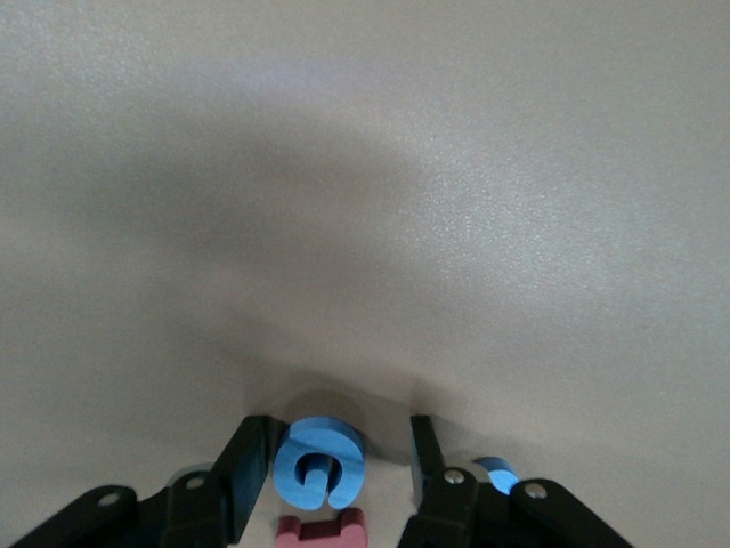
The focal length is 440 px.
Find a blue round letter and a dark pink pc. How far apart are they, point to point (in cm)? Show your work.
Blue round letter: pixel (319, 473), depth ~ 14.9 cm
Dark pink pc: pixel (324, 530), depth ~ 15.7 cm
Gap across the image ~ 2.4 cm
Depth gap = 15.7 - 14.9 = 0.8 cm
Straight-line distance = sqrt(gap across the image**2 + depth gap**2) = sqrt(2.4**2 + 0.8**2) = 2.5 cm
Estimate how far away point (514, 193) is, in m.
0.140
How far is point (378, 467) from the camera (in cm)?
15.6
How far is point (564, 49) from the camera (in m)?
0.133
